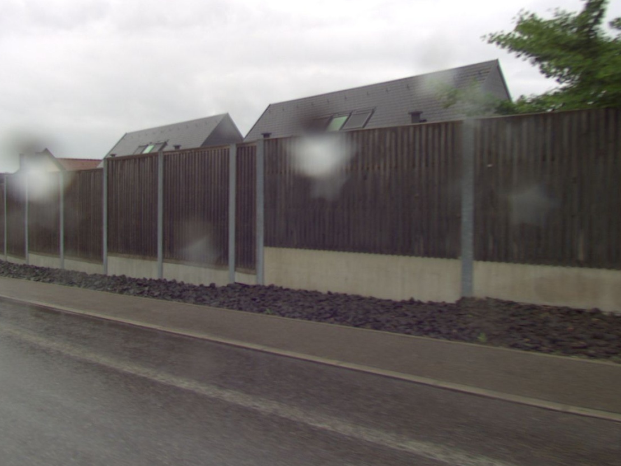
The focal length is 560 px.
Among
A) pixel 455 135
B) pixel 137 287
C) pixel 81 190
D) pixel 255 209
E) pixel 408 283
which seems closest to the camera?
pixel 455 135

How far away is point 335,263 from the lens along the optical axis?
9.60 metres

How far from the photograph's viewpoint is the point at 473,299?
8141mm

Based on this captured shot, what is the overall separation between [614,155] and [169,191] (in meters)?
8.47

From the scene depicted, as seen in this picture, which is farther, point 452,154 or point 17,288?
point 17,288

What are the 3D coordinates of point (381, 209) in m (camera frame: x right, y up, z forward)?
(1.11, 0.37, 9.04)

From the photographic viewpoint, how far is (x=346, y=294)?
9.34 m

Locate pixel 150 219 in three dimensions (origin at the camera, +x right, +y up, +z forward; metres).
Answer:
(-3.75, 0.31, 12.79)

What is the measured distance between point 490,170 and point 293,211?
347 centimetres

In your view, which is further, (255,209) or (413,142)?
(255,209)

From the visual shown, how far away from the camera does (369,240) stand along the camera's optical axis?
30.2ft

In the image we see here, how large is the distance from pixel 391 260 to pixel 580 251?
2619 mm

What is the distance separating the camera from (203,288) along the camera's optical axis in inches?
451

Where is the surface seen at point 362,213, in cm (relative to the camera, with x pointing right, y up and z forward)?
(82, 32, 924)

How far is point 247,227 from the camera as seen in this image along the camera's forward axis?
10729 millimetres

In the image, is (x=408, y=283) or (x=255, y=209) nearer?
(x=408, y=283)

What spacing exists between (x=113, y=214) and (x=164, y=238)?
7.23ft

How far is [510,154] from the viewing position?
7.93 meters

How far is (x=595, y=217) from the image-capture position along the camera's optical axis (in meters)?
7.47

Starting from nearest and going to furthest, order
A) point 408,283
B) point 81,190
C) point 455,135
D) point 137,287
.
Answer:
point 455,135
point 408,283
point 137,287
point 81,190

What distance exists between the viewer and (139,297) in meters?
10.3

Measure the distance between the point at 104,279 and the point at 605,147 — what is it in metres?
10.6

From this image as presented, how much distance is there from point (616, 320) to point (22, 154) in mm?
65122
